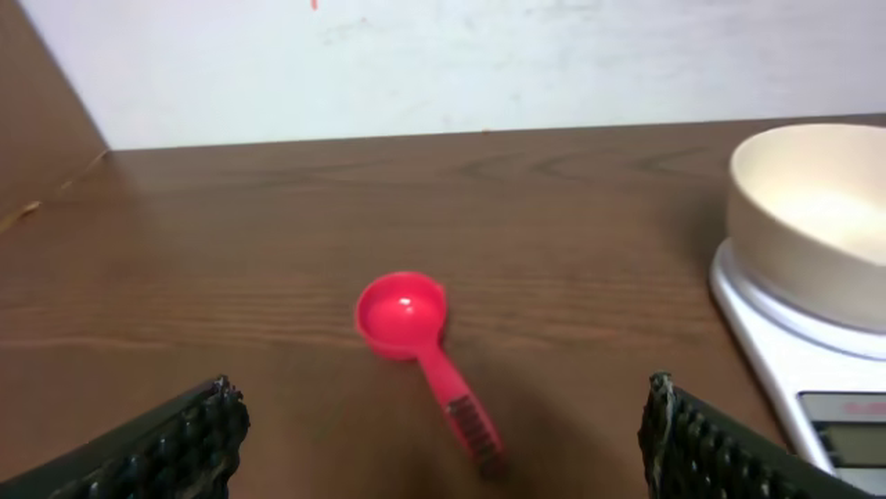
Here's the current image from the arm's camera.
If the gripper's fingertips can travel only 10 cm, is the white scale at [817, 359] within reach? Reply YES or NO.
=> NO.
Answer right or left: which side of the gripper is the red scoop at [402, 305] on in the image?
=> Left.
